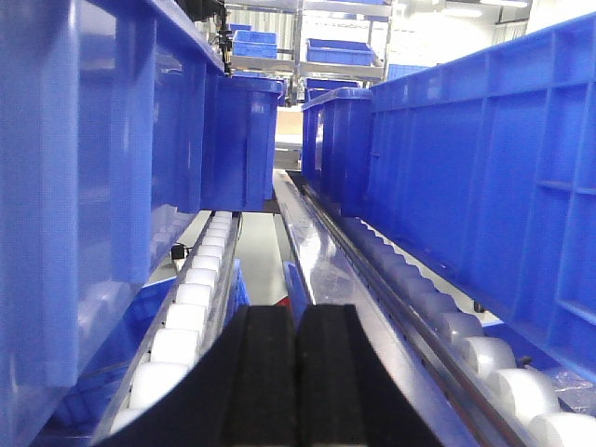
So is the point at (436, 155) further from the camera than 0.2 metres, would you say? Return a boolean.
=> True
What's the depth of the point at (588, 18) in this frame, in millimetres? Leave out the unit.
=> 204
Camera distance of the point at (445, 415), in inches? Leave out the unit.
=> 8.6
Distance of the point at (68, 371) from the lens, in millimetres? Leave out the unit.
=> 183
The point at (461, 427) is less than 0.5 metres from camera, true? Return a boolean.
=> True
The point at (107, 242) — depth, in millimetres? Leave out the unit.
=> 236
